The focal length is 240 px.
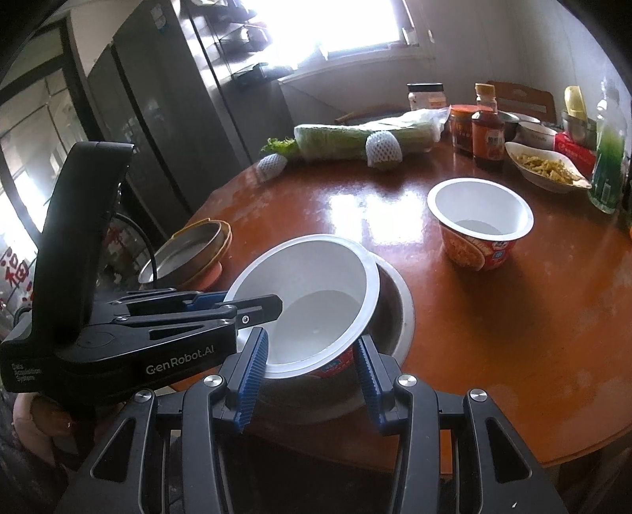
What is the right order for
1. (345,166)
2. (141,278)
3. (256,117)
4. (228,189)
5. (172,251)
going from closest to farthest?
1. (141,278)
2. (172,251)
3. (345,166)
4. (228,189)
5. (256,117)

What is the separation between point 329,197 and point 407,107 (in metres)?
1.13

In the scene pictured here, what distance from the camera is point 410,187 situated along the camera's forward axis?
32.7 centimetres

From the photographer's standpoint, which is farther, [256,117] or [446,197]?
[256,117]

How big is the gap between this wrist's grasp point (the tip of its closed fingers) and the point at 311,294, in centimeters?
6.6

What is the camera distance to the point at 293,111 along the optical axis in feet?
4.13

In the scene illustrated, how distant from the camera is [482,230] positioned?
218 mm

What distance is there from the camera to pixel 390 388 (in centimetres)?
7.5

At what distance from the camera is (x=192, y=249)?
13.18 inches

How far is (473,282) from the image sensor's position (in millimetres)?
187

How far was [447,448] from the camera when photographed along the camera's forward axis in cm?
10.8

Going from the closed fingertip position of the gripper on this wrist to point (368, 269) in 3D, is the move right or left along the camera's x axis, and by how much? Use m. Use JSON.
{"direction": "right", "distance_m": 0.032}

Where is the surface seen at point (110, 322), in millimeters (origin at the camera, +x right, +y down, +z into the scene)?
(-92, 24, 81)

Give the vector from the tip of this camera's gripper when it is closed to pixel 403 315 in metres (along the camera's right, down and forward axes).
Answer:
(0.055, -0.009, 0.010)

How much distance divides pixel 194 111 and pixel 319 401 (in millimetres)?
1094

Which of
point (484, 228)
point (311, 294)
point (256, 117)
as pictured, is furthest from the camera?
point (256, 117)

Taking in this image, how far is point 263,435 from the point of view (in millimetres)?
151

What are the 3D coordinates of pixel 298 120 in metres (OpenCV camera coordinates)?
(-0.086, -0.920, 1.300)

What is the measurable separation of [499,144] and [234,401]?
46.1 cm

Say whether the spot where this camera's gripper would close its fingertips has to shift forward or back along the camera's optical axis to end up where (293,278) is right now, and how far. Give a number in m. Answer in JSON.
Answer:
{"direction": "forward", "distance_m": 0.060}

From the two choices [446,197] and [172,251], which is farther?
[172,251]

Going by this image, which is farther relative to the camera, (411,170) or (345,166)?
(345,166)

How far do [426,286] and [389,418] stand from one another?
0.530ft

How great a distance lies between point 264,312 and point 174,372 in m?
0.08

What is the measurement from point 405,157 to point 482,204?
24.3 cm

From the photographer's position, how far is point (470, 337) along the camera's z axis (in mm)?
156

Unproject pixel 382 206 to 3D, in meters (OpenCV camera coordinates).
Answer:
(0.095, -0.086, 0.311)
